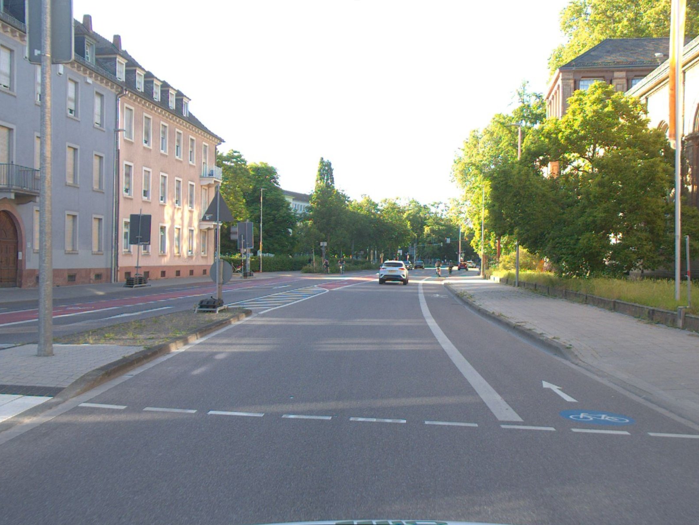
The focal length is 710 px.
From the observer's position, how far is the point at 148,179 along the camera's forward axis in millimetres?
47419

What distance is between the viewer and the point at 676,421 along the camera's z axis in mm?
7175

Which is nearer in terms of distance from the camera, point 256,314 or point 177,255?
point 256,314

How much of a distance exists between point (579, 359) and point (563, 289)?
55.4 feet

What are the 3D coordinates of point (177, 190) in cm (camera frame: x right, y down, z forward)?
(-1274, -509, 5218)

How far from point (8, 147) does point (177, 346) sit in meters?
25.3

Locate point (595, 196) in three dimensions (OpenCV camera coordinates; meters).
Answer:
(9.08, -2.32, 25.97)

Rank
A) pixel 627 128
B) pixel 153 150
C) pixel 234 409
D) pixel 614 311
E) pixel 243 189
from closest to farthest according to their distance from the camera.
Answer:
pixel 234 409 < pixel 614 311 < pixel 627 128 < pixel 153 150 < pixel 243 189

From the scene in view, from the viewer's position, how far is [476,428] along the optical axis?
651 cm

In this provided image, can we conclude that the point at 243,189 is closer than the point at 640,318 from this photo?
No

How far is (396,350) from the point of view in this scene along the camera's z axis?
39.7ft

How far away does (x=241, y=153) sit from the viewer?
7743cm

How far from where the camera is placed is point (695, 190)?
2978cm

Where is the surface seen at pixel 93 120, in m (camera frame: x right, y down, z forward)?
(-14.34, -7.57, 39.61)

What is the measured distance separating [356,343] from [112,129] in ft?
110

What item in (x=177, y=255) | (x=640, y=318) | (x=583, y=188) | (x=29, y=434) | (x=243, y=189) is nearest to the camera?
(x=29, y=434)

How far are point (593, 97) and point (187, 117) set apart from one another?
118 feet

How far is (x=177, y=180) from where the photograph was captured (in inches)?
2055

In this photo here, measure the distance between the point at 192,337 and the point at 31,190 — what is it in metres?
25.3

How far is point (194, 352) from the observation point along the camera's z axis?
35.9 feet

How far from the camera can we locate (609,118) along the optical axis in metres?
27.3

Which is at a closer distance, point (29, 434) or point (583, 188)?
point (29, 434)

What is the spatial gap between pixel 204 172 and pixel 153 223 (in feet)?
38.9
